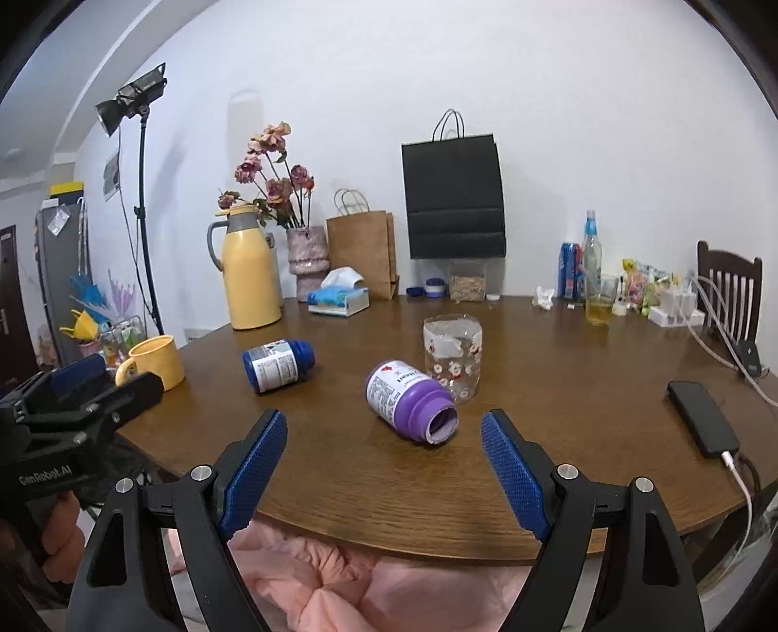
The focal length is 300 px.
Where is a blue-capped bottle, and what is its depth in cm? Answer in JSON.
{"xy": [277, 364], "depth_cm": 38.3}
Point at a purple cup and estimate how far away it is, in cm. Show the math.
Position in the image: (411, 401)
Opposite edges: (392, 427), (433, 378)
Size in the image = √((433 − 392)² + (427 − 378)²) = 64 px
Physical size ≈ 6.2 cm
Depth = focal length × physical size / size in the image = 300 × 6.2 / 64 = 29.1 cm
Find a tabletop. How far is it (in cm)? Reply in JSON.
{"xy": [559, 418], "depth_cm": 28.8}
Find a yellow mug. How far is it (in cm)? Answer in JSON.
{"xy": [155, 359], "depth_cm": 38.7}
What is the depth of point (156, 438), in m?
0.285
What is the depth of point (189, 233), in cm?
113.4
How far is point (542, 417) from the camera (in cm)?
29.7
